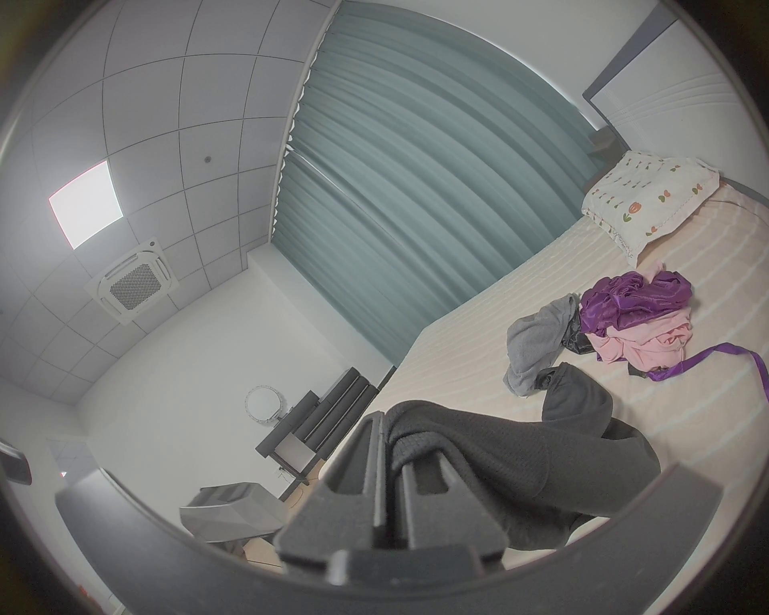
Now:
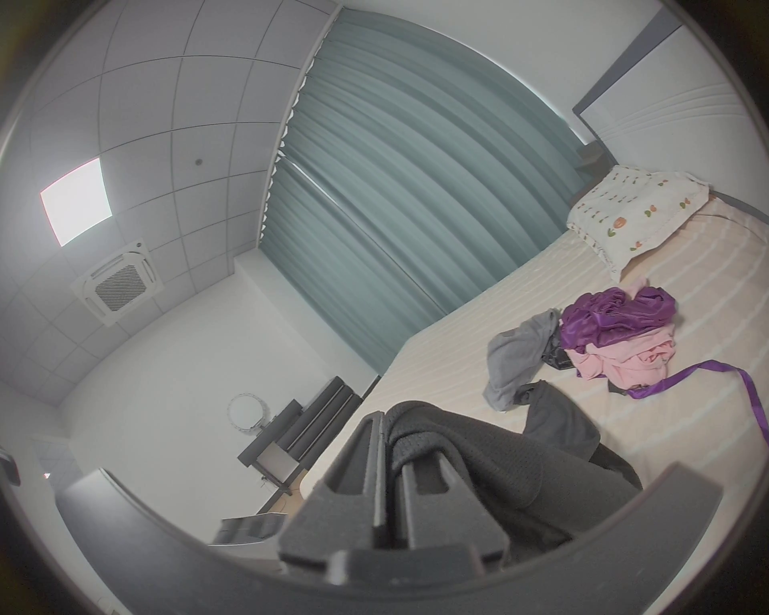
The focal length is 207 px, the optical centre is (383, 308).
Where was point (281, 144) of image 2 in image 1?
[289, 138]
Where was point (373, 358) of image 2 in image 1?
[387, 349]
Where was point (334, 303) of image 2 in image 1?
[348, 295]
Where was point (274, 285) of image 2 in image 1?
[288, 279]
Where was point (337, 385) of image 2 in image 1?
[353, 376]
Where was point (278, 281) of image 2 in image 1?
[292, 274]
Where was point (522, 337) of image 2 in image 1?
[542, 322]
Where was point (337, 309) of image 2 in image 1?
[351, 301]
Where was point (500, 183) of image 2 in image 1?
[513, 169]
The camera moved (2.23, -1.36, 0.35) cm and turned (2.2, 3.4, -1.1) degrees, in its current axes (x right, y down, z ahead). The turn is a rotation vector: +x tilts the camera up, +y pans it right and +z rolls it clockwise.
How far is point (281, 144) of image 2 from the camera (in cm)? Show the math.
In image 1: (289, 138)
Lens distortion: too large to triangulate
Estimated depth: about 179.1 cm
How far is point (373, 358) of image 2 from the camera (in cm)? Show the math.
In image 1: (387, 349)
Lens distortion: small
With the camera's turn undone = (387, 349) rotated by (-2.2, -3.4, 1.1) degrees = (374, 357)
Shift in x = 374 - 373 = 1 px, too small to triangulate
Estimated depth: about 295.5 cm
